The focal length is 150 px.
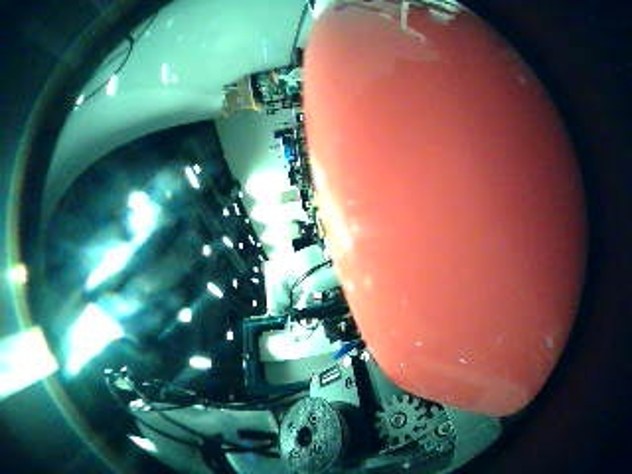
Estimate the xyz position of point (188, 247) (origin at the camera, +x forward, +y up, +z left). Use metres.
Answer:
(2.688, -0.330, 2.847)

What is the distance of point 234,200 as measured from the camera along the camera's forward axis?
4776mm

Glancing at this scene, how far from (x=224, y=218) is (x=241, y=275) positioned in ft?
6.496

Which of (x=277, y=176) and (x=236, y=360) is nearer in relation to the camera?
(x=236, y=360)

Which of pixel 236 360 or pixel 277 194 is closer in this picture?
pixel 236 360

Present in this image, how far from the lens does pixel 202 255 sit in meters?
3.085

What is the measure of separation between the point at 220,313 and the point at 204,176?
12.123 ft

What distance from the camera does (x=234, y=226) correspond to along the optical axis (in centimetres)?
467.8

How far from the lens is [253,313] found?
4764 mm

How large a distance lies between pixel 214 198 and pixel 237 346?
4396 mm

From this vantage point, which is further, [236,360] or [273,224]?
[273,224]

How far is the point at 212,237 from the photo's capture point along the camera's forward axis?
3545 mm

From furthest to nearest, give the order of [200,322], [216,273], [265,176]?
1. [265,176]
2. [216,273]
3. [200,322]

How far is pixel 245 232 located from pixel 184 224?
2.824 m

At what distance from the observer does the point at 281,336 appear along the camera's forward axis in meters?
4.638

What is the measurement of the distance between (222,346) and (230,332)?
461 millimetres

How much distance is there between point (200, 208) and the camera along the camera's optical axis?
10.481 ft

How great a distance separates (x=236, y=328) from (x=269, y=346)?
1572 mm

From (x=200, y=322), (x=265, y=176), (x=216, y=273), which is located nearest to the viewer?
(x=200, y=322)

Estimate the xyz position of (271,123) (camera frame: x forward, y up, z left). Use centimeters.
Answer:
(379.1, 332.6, 135.3)

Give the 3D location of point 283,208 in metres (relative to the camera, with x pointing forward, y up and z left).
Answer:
(5.482, 0.925, 1.225)

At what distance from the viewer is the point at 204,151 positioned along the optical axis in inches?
129.47

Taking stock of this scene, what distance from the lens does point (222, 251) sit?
152.82 inches
